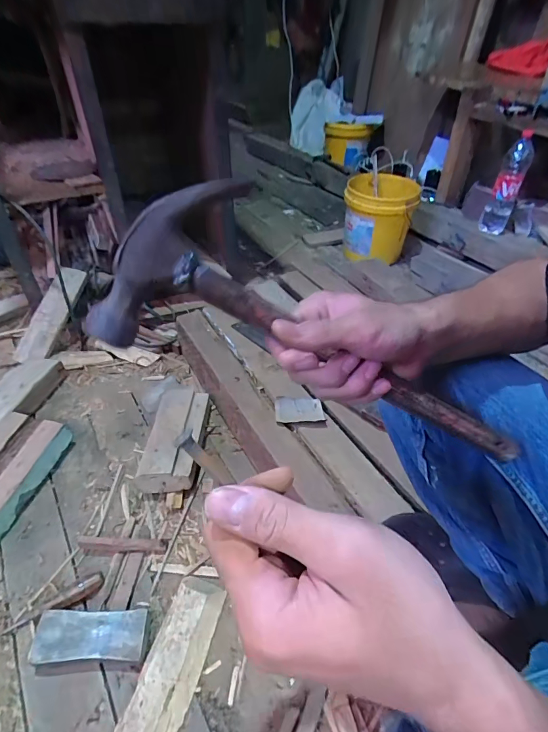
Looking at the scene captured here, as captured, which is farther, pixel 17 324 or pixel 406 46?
pixel 406 46

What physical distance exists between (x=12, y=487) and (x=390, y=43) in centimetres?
233.6

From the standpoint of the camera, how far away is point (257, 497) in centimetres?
16.0

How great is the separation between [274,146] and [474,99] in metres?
1.354

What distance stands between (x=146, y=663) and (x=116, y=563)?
17.3 centimetres

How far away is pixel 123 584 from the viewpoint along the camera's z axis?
2.221ft

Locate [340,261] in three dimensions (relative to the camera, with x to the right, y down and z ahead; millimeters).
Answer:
(253, -395, 1464)

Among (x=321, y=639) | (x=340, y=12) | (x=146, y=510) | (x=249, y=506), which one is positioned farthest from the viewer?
(x=340, y=12)

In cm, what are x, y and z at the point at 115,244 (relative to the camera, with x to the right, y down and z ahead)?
(-58.5, -44.7, 142.6)

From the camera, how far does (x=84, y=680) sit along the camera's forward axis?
1.949ft

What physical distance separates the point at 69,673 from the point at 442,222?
1.665m

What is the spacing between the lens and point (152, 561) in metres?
0.709

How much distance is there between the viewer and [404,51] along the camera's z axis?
184.8cm

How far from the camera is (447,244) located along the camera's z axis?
1.466 m

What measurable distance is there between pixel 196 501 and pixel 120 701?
318mm

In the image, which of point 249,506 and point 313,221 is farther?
point 313,221

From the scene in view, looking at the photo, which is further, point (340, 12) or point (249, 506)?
point (340, 12)

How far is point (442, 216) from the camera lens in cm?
150.7

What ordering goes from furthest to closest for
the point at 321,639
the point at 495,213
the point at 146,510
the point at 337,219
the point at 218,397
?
the point at 337,219 > the point at 495,213 > the point at 218,397 > the point at 146,510 > the point at 321,639

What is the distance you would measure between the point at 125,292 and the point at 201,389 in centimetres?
78.8

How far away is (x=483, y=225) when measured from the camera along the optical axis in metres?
1.398

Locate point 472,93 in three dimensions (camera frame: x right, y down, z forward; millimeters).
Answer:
(656, -898, 1267)

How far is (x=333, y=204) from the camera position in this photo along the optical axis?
186.6 centimetres
